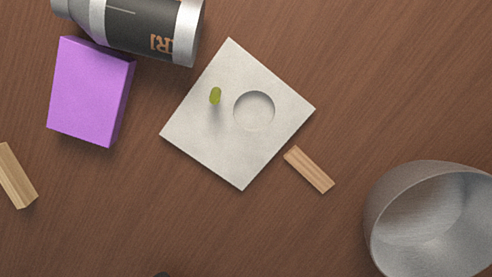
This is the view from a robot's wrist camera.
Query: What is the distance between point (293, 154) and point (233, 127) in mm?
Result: about 71 millimeters
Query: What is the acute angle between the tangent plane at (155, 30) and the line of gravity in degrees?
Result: about 82°
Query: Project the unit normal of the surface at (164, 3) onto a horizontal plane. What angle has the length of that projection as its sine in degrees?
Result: about 36°
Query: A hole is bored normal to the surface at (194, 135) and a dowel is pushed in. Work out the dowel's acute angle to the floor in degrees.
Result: about 90°
